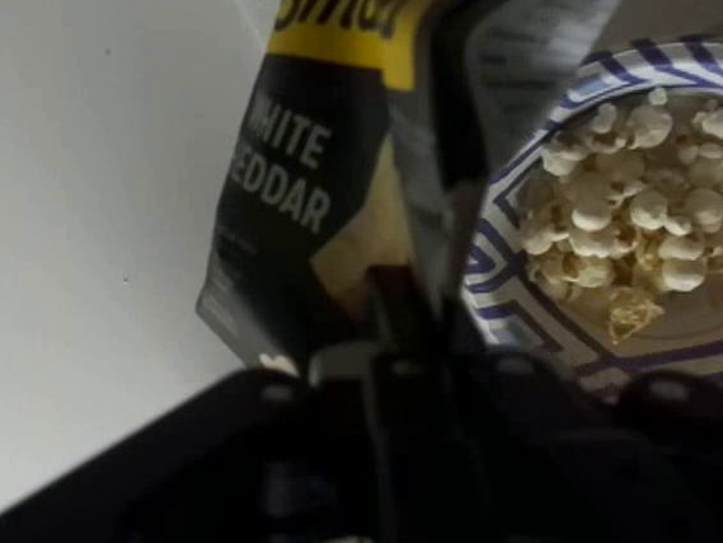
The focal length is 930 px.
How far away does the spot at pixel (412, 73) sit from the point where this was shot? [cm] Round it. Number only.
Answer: 14
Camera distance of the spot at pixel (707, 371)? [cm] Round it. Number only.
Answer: 38
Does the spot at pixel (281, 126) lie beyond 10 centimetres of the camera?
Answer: Yes
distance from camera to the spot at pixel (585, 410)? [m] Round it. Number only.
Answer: 0.12
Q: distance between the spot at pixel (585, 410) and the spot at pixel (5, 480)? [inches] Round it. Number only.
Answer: 18
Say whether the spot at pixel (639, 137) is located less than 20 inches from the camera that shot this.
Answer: Yes
